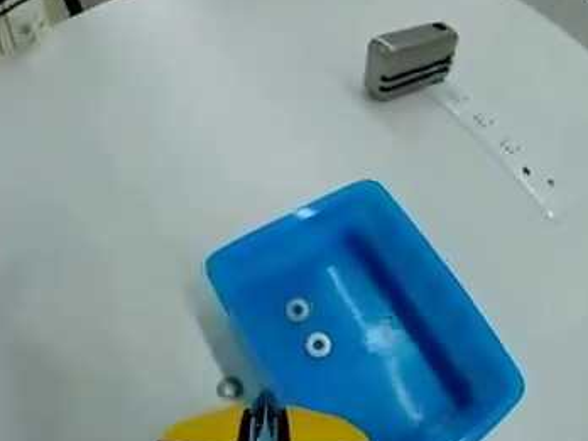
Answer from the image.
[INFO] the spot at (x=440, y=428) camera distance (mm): 185
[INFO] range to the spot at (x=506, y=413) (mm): 147
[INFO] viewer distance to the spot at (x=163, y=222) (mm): 262
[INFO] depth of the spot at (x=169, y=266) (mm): 244
